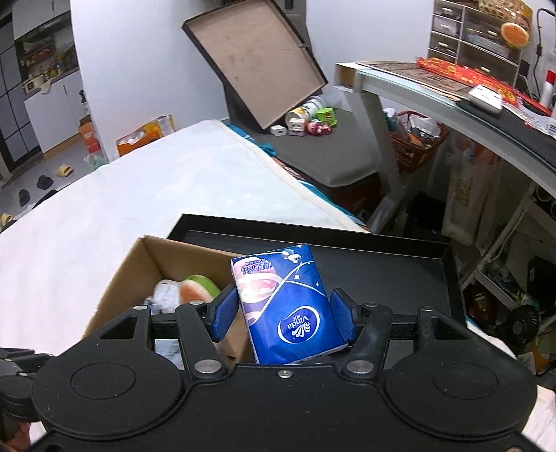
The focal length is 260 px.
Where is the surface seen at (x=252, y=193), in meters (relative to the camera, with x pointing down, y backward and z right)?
(-0.063, -0.463, -0.059)

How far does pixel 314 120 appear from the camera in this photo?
0.749 m

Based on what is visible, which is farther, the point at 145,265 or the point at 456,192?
the point at 456,192

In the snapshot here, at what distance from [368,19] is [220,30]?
478mm

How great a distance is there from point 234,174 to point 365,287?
1.102ft

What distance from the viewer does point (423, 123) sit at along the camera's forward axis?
1.941 ft

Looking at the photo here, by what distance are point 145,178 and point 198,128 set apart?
0.241m

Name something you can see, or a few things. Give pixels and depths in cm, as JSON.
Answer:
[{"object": "black shallow tray", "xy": [400, 264], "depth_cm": 33.9}, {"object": "blue plastic-wrapped Vinda tissue pack", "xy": [287, 306], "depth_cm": 12.3}]

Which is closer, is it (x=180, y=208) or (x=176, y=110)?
(x=180, y=208)

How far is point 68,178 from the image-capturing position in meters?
1.389

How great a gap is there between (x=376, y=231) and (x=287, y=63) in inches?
23.71

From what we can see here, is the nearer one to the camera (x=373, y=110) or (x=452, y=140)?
(x=373, y=110)

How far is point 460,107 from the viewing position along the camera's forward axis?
214 millimetres

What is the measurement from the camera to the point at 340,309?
0.112m

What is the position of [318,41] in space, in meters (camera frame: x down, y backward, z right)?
(-0.724, -0.807, 0.127)

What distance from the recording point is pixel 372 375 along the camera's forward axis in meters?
0.052

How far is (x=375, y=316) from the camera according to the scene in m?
0.085

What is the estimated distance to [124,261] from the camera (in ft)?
0.766
